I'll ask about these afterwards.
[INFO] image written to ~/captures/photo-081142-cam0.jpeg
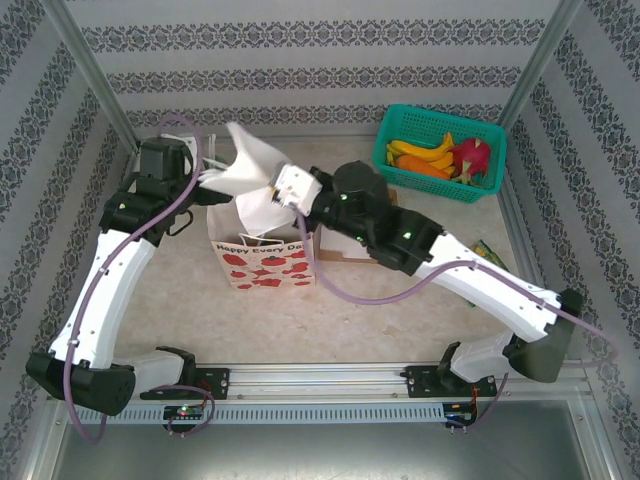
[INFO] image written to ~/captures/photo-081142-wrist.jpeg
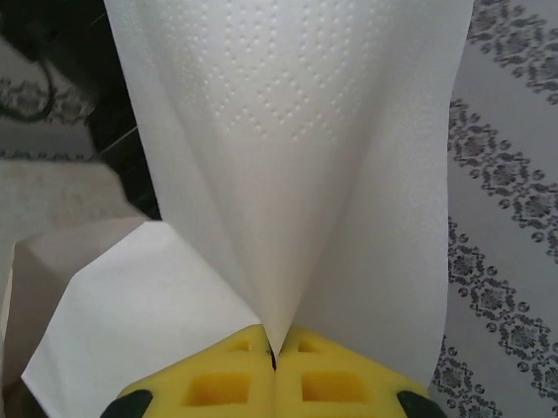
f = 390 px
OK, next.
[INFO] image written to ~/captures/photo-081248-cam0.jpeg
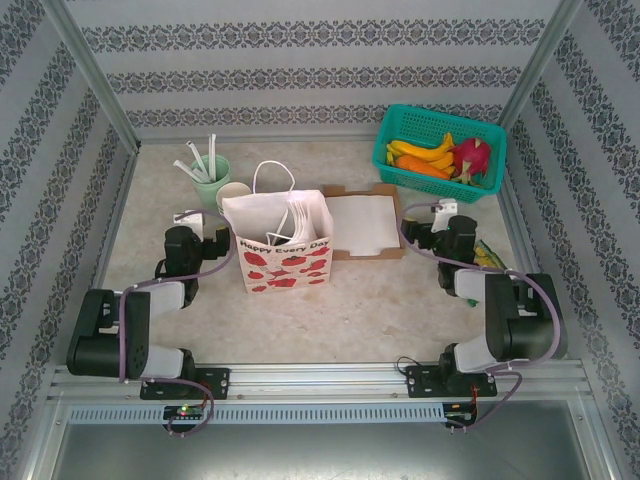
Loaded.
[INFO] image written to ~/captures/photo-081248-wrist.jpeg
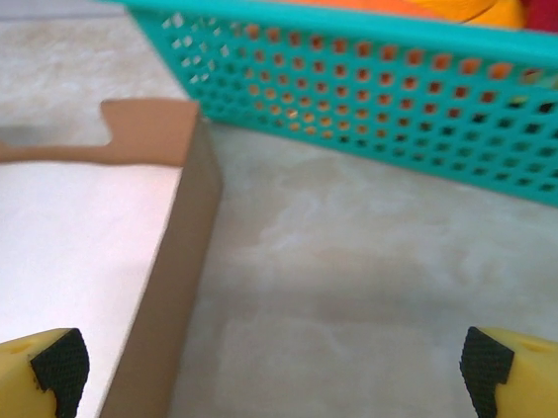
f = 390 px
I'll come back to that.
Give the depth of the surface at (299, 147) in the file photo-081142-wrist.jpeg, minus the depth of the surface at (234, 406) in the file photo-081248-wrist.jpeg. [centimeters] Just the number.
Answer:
-8.8
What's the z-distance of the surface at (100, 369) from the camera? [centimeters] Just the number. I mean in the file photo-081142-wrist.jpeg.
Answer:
14.4
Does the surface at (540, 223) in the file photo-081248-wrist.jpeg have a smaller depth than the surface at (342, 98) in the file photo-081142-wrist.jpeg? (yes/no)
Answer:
no
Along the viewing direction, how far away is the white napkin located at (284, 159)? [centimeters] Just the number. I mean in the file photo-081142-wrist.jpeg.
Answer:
7.4
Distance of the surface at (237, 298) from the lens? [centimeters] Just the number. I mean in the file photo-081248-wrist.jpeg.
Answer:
19.2
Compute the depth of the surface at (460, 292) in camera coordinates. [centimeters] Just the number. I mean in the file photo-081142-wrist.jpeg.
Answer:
59.5
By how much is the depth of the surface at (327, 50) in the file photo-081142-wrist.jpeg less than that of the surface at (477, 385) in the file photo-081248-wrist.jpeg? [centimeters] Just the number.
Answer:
2.1
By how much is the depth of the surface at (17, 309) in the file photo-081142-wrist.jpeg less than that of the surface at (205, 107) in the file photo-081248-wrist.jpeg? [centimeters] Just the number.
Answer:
5.7
